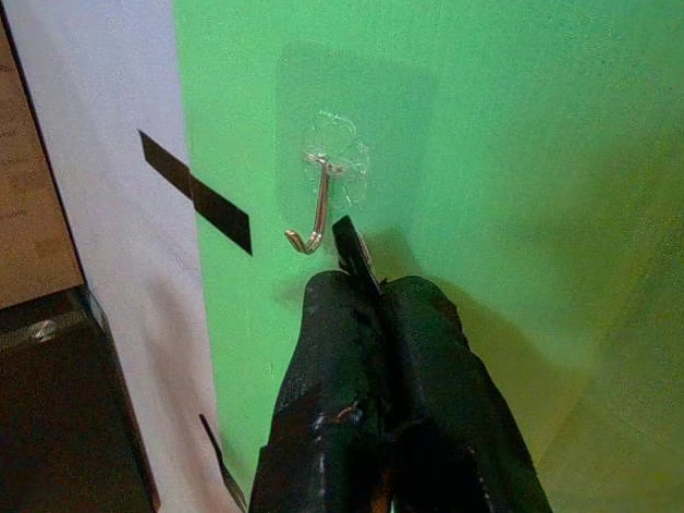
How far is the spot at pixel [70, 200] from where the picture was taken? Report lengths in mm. Roughly 471mm
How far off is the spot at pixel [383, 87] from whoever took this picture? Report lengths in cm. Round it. Roughly 9cm
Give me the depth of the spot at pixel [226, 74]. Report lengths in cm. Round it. Roughly 13cm
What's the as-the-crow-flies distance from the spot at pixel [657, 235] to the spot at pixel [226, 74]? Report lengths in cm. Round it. Roughly 12cm
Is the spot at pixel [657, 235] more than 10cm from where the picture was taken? No
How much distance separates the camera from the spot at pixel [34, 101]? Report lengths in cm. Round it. Roughly 44cm
